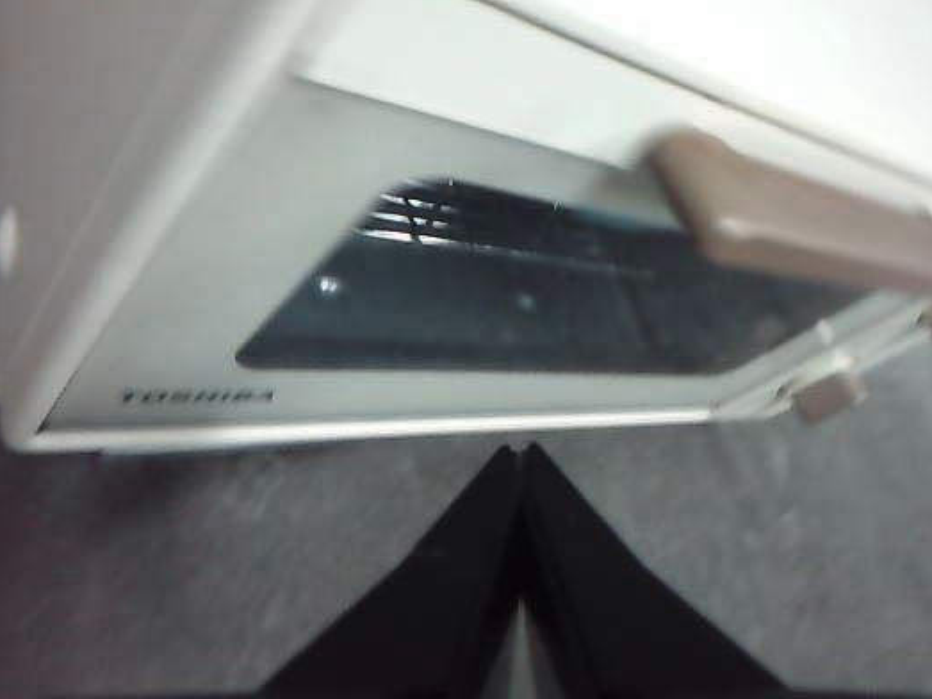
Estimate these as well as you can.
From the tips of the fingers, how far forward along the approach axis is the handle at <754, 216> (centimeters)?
About 4.4 cm.
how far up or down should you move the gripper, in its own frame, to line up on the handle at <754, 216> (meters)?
You'd move 0.027 m up.
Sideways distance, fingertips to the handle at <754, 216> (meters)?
Best guess: 0.044 m to the right.
